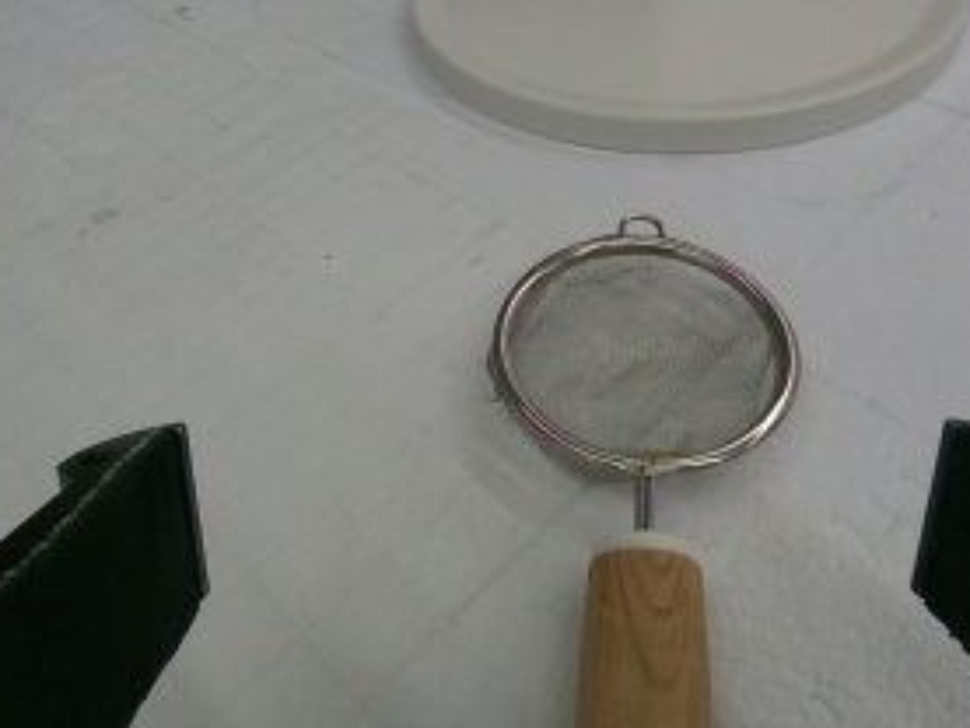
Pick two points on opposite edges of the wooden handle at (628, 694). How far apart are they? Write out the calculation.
True size ≈ 2.2 cm
Endpoints: (579, 694), (709, 694)
Size in pixels = 709 - 579 = 130 px
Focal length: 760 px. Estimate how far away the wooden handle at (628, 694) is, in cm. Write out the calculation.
Distance = focal length × true size / size in pixels = 760 × 2.2 / 130 = 12.9 cm
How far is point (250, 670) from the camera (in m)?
0.151
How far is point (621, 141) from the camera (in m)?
0.242
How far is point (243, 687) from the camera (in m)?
0.149
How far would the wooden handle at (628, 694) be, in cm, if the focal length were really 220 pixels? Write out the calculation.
Distance = focal length × true size / size in pixels = 220 × 2.2 / 130 = 3.7 cm
